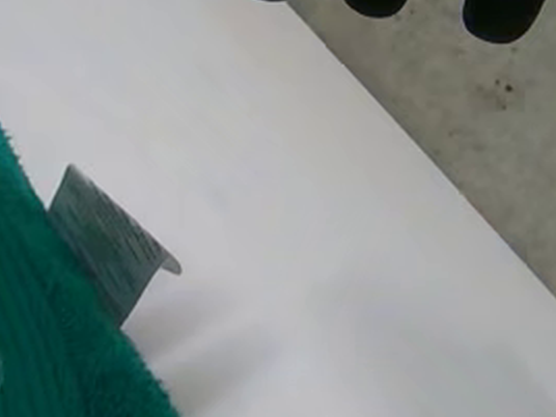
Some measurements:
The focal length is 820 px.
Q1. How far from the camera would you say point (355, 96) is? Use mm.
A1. 678mm.

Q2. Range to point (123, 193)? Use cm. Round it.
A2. 33cm.

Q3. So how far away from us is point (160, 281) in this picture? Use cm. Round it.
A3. 31cm.

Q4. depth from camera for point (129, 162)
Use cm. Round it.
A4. 35cm.

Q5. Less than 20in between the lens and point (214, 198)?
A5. Yes.

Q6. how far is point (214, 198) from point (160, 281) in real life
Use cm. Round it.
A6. 8cm.

